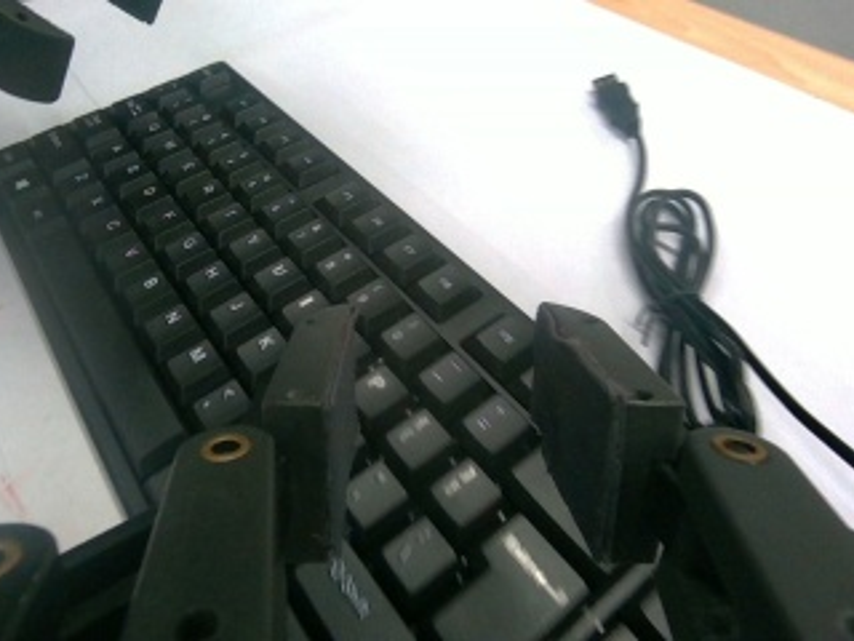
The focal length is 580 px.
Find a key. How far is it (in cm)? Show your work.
Pixel: (417, 442)
Opposite edges: (397, 456), (439, 423)
Apparent size = sqrt((439 - 397)^2 + (456 - 423)^2) = 53 px
True size: about 1.4 cm
Depth = focal length * true size / apparent size = 580 * 1.4 / 53 = 15.3 cm
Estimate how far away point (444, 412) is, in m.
0.162
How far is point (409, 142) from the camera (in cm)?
27.6
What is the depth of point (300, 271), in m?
0.196
